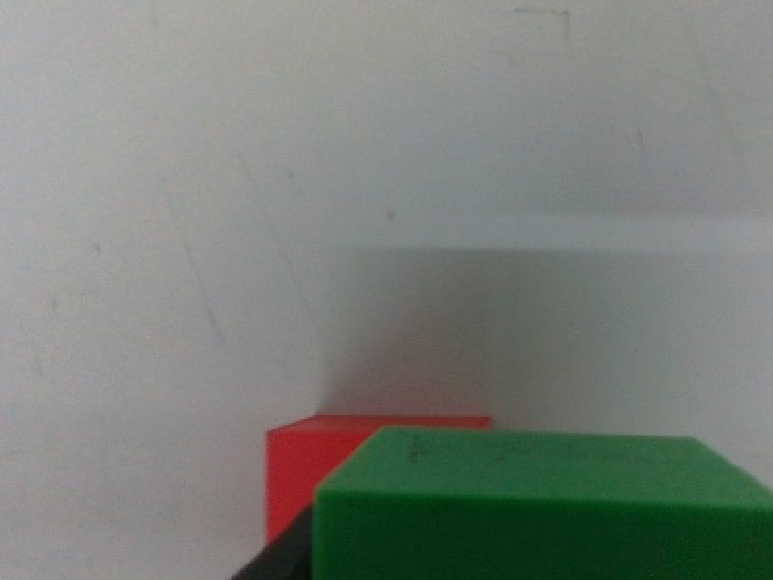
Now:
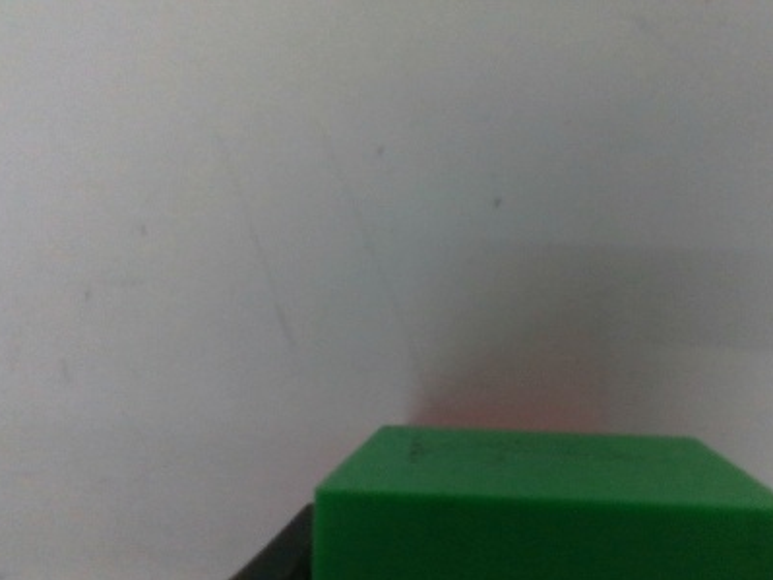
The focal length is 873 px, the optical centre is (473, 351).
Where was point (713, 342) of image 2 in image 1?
[580, 331]
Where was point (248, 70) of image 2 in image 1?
[180, 114]
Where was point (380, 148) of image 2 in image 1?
[291, 175]
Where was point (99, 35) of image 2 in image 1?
[57, 90]
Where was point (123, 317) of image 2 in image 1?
[82, 322]
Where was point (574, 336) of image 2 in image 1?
[460, 329]
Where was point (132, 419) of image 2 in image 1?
[92, 407]
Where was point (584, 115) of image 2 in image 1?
[464, 140]
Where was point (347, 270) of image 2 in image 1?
[266, 278]
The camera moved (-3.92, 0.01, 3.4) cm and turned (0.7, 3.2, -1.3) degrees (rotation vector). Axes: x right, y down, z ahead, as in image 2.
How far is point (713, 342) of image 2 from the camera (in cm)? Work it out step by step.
Match in image 1: (580, 331)
Lens distortion: small
Corrected for the turn = (580, 331) rotated by (-0.7, -3.2, 1.3) degrees = (531, 344)
Parallax in x = 531 − 713 = -182 px
Pixels from centre = 531 − 473 = 58 px
Depth = (focal length × move right − pixels from centre × move ahead) ÷ parallax = (873 × (-3.92) − 58 × 3.4) ÷ (-182) = (-3422.16 − 197.2) ÷ (-182) = -3619.36 ÷ (-182) = 19.9 cm
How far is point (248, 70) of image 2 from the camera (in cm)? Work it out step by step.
Match in image 1: (180, 114)
Lens distortion: small
Corrected for the turn = (180, 114) rotated by (-0.7, -3.2, 1.3) degrees = (131, 113)
Parallax in x = 131 − 248 = -117 px
Pixels from centre = 131 − 473 = -342 px
Depth = (focal length × move right − pixels from centre × move ahead) ÷ parallax = (873 × (-3.92) − (-342) × 3.4) ÷ (-117) = (-3422.16 − (-1162.8)) ÷ (-117) = -2259.36 ÷ (-117) = 19.3 cm
